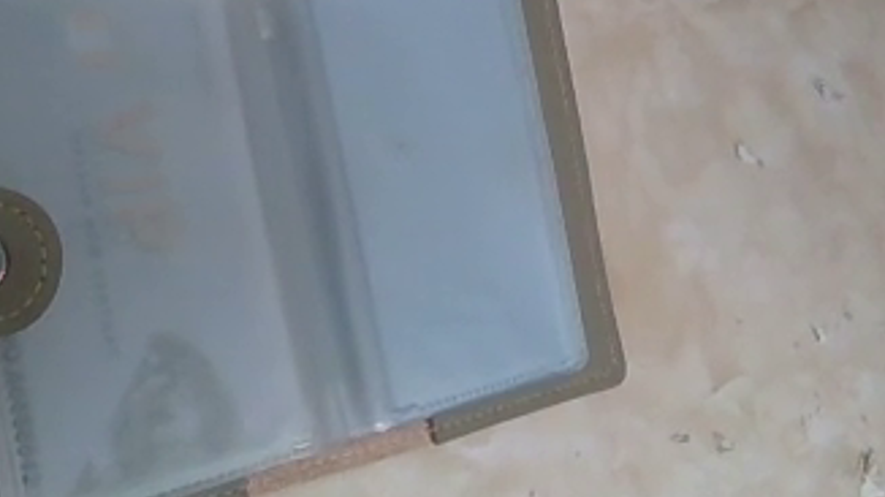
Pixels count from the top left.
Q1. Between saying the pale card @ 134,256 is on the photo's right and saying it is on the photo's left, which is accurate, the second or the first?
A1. the second

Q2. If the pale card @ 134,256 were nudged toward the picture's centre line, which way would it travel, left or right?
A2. right

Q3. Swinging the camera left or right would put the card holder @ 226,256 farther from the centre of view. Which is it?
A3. right

